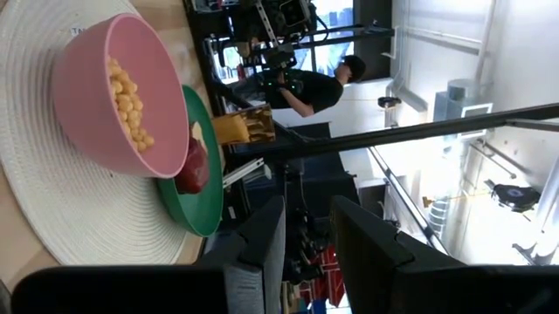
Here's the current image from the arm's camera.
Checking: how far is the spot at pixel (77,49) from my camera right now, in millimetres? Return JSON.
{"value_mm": 204}

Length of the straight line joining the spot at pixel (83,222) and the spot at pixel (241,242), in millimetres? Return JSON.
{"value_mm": 244}

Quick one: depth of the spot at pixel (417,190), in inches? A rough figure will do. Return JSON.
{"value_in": 141}

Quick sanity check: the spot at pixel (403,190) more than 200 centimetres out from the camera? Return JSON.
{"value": true}

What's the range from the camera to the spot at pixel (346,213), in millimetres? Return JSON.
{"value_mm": 88}

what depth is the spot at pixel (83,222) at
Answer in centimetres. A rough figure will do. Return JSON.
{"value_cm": 25}

